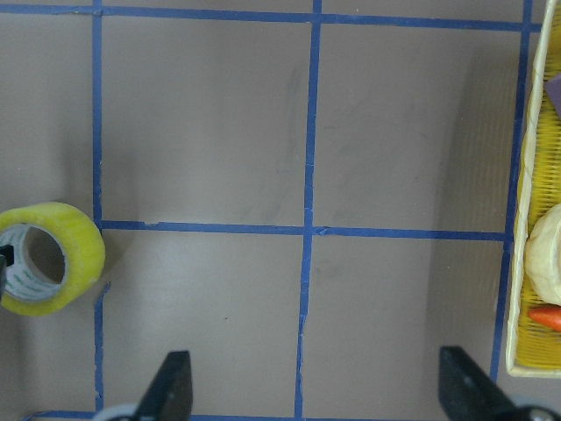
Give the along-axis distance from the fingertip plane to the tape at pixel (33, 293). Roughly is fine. Approx. 0.25 meters
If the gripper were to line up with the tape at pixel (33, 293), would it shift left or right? Left
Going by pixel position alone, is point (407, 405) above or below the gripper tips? Below
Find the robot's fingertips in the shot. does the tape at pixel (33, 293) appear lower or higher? Higher
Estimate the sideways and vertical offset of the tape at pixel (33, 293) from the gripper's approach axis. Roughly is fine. 0.27 meters left / 0.05 meters down
